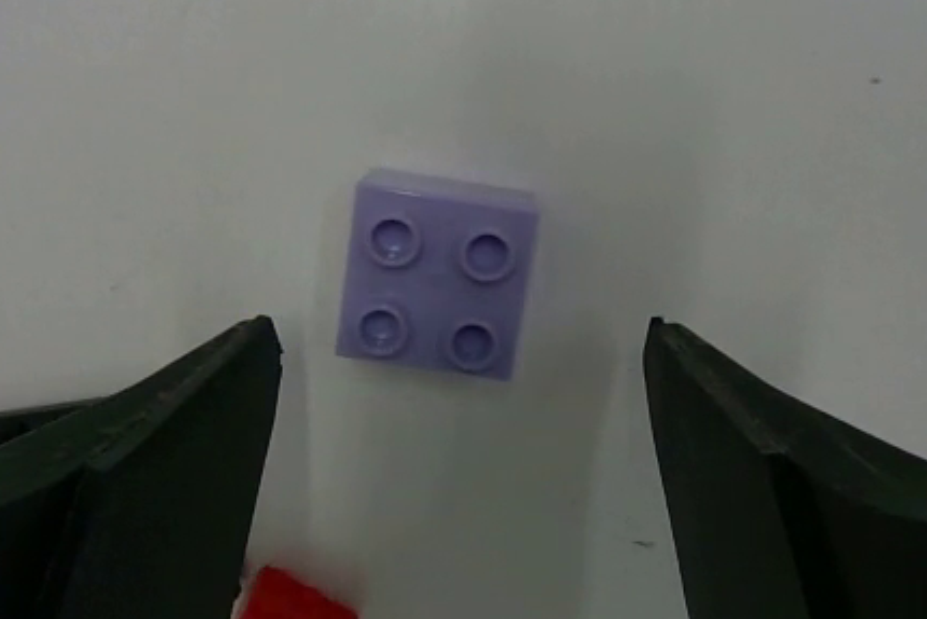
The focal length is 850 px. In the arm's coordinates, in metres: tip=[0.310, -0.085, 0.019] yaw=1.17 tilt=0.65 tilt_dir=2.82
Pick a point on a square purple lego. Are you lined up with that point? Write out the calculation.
Square purple lego: at (438, 259)
Going straight down, the gripper lands at: (459, 345)
Error right in the picture: about -0.003 m
Error up in the picture: about 0.016 m
Picture right, in the arm's axes = (cos(yaw), sin(yaw)) = (cos(1.17), sin(1.17)) = (0.390, 0.921)
Picture up, in the arm's axes = (-sin(yaw), cos(yaw)) = (-0.921, 0.390)
Move = error right * picture right + error up * picture up = -0.003 * (0.390, 0.921) + 0.016 * (-0.921, 0.390) = (-0.016, 0.003) m
Goal = tip + move = (0.310, -0.085) + (-0.016, 0.003) = (0.294, -0.082) m
Length of the move = sqrt((-0.016)^2 + 0.003^2) = 0.016 m
Lined up (within 0.02 m)? 0.016 < 0.02, so yes
